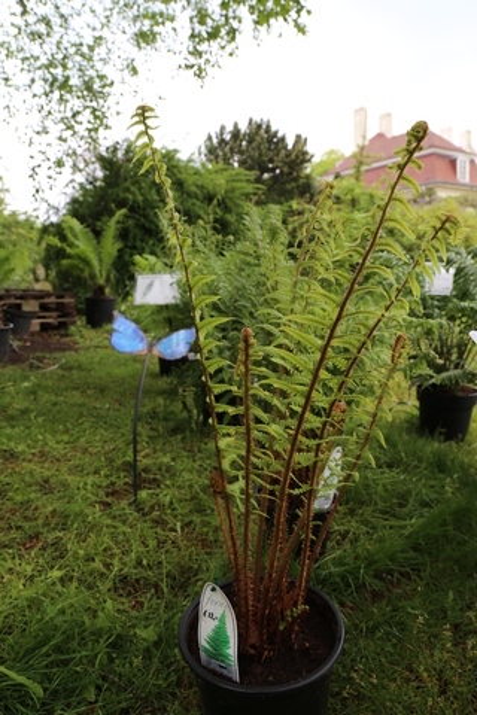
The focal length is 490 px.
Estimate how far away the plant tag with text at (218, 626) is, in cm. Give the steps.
Edges: (215, 584), (219, 674)
Physical size ≈ 18.2 cm
Size in the image = √((219 − 215)² + (674 − 584)²) = 90 px
Depth = focal length × physical size / size in the image = 490 × 18.2 / 90 = 99.1 cm
